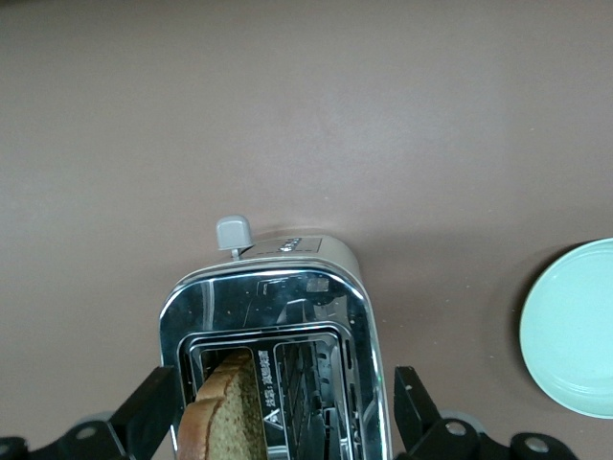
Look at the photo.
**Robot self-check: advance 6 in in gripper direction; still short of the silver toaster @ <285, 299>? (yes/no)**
No.

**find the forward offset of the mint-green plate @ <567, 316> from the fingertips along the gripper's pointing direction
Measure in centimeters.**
24.2

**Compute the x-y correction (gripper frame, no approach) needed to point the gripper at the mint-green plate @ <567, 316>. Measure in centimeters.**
29.7 right, 5.1 down

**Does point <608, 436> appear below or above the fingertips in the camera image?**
Below.

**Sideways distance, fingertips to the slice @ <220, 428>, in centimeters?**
4.6 left

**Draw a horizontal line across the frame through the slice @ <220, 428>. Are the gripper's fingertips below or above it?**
Above.

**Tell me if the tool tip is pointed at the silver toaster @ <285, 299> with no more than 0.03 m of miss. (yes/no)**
Yes.

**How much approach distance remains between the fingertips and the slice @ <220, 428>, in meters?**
0.063

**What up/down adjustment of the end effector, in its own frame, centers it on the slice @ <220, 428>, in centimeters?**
6.6 down

